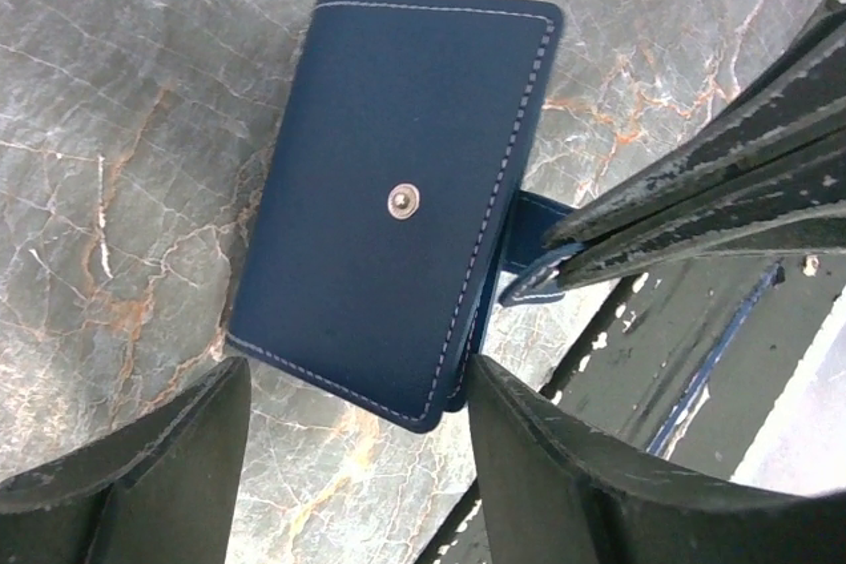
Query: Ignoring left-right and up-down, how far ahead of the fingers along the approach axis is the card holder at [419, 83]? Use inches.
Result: 2 inches.
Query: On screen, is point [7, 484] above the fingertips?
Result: No.
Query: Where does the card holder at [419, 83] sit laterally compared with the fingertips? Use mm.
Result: Right 16 millimetres.
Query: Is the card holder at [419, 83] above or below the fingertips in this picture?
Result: Above.
